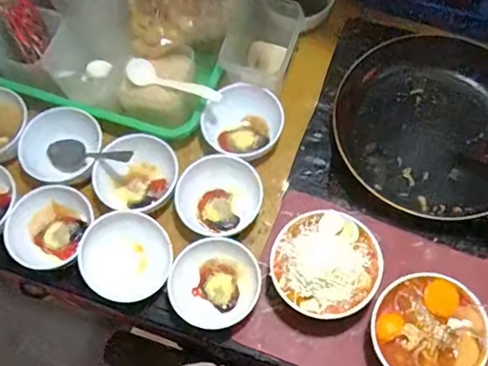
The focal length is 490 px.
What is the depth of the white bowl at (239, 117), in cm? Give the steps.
Edge pixels: (200, 122), (284, 122)
Actual size ~ 10.0 cm
Size in the image = 284 - 200 = 84 px
Distance from the camera = focal length * actual size / size in the image = 490 * 10.0 / 84 = 58.3 cm
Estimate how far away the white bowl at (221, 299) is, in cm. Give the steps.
Edge pixels: (166, 282), (262, 282)
Actual size ~ 10.1 cm
Size in the image = 262 - 166 = 96 px
Distance from the camera = focal length * actual size / size in the image = 490 * 10.1 / 96 = 51.6 cm
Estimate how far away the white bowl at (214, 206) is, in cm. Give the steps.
Edge pixels: (173, 195), (263, 195)
Actual size ~ 10.1 cm
Size in the image = 263 - 173 = 90 px
Distance from the camera = focal length * actual size / size in the image = 490 * 10.1 / 90 = 55.0 cm
